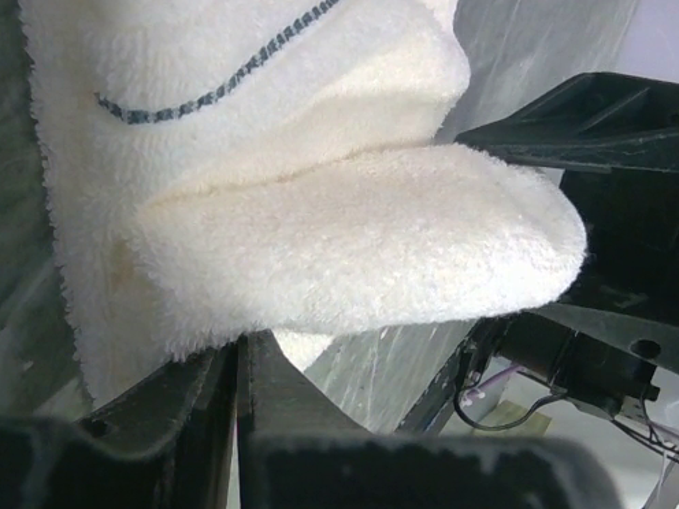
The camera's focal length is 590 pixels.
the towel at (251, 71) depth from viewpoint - 5 inches
